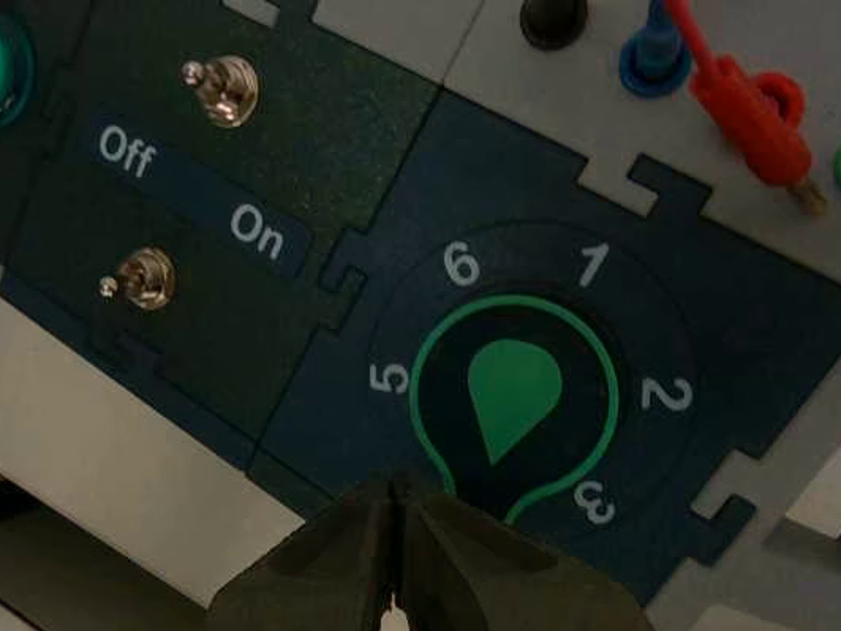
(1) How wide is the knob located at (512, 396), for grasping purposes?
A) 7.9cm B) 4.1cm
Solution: B
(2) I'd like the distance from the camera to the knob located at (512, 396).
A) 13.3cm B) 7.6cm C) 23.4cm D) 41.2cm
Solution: A
